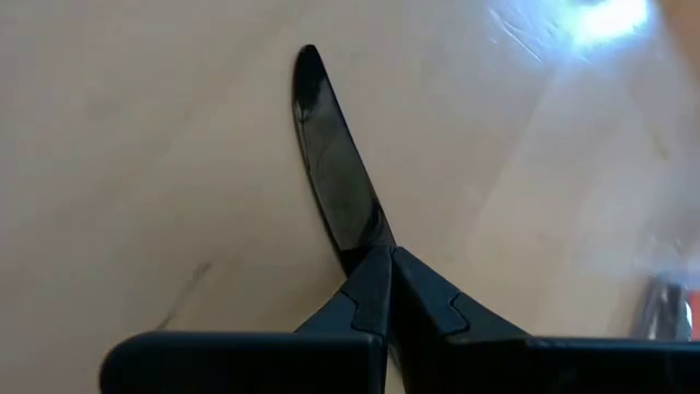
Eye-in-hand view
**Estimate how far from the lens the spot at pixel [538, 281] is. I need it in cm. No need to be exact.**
Roughly 13 centimetres.

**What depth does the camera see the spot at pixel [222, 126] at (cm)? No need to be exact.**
Its depth is about 9 centimetres.

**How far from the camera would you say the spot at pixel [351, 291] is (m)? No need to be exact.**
Looks like 0.07 metres.

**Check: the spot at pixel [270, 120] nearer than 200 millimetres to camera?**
Yes.

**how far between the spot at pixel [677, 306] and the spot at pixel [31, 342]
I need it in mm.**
It's about 253 millimetres.

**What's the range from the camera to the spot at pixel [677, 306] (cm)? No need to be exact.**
It's 18 centimetres away.

